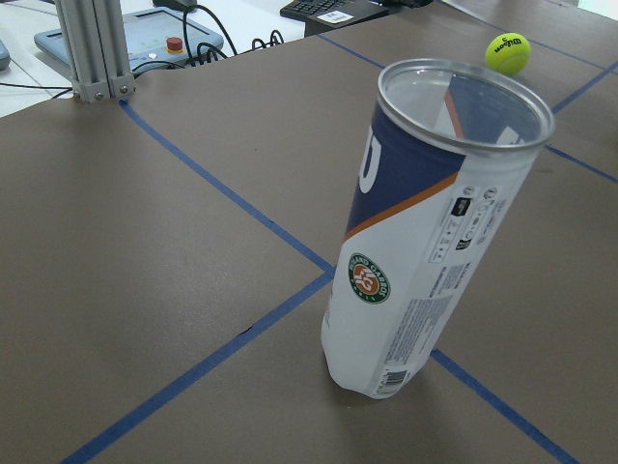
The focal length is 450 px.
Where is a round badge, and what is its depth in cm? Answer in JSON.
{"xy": [369, 279], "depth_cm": 23.1}
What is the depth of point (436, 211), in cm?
18.7
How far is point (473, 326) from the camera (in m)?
0.371
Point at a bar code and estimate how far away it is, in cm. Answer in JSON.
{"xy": [387, 382], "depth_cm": 28.8}
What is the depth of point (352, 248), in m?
0.235
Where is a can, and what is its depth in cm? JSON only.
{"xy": [424, 243], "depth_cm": 20.0}
